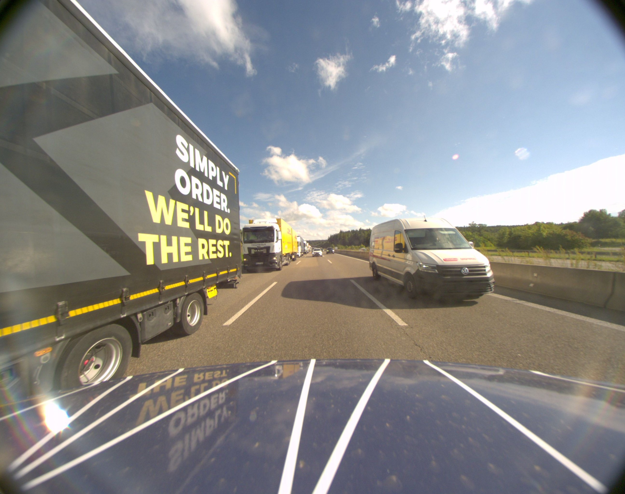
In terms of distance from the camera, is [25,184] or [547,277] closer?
[25,184]

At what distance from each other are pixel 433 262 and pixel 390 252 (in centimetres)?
148

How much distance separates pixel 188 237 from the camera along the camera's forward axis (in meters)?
3.95

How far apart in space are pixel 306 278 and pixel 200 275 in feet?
27.3

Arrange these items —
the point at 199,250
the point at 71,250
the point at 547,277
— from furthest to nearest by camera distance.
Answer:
the point at 547,277
the point at 199,250
the point at 71,250

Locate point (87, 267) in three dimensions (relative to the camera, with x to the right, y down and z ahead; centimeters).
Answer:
(-221, 18, 215)

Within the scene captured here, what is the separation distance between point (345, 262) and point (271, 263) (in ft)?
35.6

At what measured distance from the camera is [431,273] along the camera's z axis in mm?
6686

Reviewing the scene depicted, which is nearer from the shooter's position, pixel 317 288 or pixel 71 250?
pixel 71 250

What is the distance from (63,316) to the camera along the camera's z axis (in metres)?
1.93

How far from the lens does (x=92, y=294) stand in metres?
2.17

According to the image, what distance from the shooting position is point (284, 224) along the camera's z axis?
1859 centimetres

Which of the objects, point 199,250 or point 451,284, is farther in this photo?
point 451,284

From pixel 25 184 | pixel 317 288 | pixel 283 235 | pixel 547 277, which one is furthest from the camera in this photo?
pixel 283 235

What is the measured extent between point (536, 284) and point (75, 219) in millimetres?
10102

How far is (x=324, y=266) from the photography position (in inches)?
780

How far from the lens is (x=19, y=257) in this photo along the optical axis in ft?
5.39

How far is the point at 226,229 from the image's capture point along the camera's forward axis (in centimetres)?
572

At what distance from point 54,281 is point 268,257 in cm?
1337

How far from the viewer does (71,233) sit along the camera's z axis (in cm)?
198

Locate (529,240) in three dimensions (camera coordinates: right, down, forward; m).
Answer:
(39.37, -1.68, 40.07)

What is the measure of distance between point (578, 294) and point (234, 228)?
9099 mm

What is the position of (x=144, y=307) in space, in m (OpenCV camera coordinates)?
(-2.24, 0.77, 2.91)
